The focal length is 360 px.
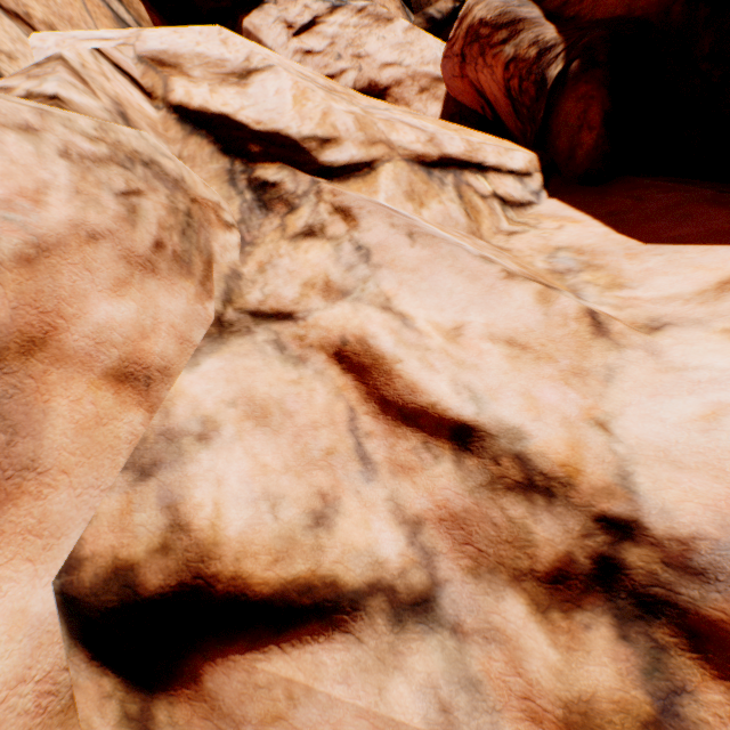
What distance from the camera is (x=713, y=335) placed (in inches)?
107

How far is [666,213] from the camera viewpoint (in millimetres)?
4371

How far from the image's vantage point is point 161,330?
352cm

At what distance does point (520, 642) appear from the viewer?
2.01m

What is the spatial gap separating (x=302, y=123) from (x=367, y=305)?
14.3ft

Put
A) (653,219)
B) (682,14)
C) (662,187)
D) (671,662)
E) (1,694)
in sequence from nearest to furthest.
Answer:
(671,662)
(1,694)
(653,219)
(662,187)
(682,14)

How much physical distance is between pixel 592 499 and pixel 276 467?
2.21 meters

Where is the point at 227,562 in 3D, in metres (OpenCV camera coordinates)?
(-0.88, 1.27, 2.34)

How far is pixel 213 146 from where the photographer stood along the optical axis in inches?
241

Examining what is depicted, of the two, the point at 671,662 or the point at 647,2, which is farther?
the point at 647,2

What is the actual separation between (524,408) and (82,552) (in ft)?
10.6

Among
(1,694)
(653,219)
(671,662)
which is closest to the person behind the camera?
(671,662)

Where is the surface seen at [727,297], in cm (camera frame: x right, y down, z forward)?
(293, -55, 295)

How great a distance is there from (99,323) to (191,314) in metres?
0.96

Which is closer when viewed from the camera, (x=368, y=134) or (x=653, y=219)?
(x=653, y=219)

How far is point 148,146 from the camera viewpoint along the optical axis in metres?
4.36

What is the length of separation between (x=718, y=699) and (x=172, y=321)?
14.7 feet

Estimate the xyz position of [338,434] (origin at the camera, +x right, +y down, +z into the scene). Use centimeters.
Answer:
(-23, 58, 307)

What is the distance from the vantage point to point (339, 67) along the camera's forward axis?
439 inches

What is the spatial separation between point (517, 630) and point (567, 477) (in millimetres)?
984

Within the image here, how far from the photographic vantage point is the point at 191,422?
123 inches

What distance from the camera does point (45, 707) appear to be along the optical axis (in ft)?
6.74

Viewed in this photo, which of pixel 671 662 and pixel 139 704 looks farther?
pixel 139 704
